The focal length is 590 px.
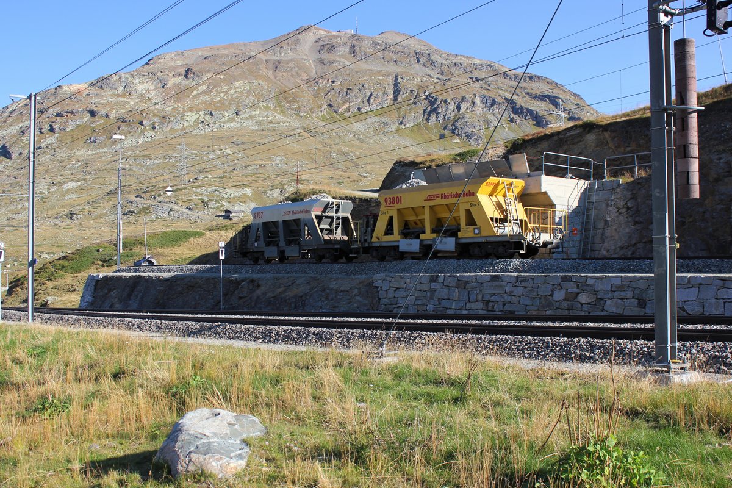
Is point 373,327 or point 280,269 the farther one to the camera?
point 280,269

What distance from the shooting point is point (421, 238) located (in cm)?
2403

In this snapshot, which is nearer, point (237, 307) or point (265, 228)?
point (237, 307)

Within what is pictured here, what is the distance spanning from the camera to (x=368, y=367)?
941cm

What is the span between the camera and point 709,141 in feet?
93.7

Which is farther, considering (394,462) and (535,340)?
(535,340)

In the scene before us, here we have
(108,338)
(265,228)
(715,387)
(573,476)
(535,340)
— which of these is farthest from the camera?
(265,228)

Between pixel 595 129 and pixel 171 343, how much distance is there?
30670 mm

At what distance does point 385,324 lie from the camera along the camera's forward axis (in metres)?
14.9

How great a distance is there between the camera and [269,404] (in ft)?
25.6

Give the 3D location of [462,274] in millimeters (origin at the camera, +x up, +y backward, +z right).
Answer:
(-996, -19078, 3107)

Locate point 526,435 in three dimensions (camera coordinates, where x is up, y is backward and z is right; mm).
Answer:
(-1784, -5504, 1500)

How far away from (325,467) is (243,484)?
0.74m

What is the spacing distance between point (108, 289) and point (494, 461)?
3295 cm

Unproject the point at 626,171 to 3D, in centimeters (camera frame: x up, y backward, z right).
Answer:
(399, -3231, 1425)

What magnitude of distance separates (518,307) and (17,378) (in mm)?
13004

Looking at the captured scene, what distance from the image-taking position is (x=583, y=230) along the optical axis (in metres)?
26.7

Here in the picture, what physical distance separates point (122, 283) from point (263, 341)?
72.8 feet

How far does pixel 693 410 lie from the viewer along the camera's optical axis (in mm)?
6129

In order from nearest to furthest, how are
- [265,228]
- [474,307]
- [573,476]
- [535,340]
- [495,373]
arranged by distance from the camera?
[573,476] → [495,373] → [535,340] → [474,307] → [265,228]

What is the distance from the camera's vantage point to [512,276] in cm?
1789

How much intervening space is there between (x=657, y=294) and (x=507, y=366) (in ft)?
7.78

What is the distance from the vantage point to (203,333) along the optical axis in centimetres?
1617
